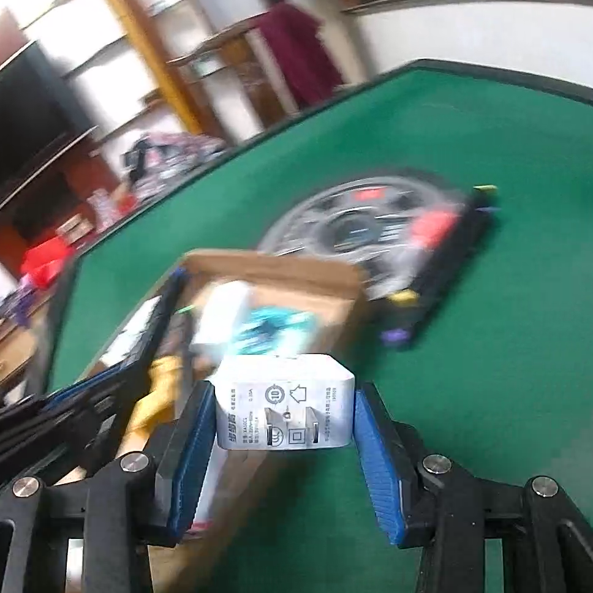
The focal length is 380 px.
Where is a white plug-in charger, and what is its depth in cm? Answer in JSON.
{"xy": [271, 402], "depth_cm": 10.4}
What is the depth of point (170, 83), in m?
1.828
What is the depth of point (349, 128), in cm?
54.5
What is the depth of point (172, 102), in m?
1.910
